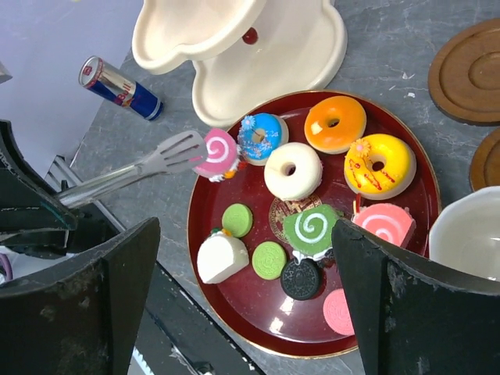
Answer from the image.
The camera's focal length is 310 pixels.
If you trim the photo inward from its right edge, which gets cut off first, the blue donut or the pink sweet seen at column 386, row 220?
the pink sweet

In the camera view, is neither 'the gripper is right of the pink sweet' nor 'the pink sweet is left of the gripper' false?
no

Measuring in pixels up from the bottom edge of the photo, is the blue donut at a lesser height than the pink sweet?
no

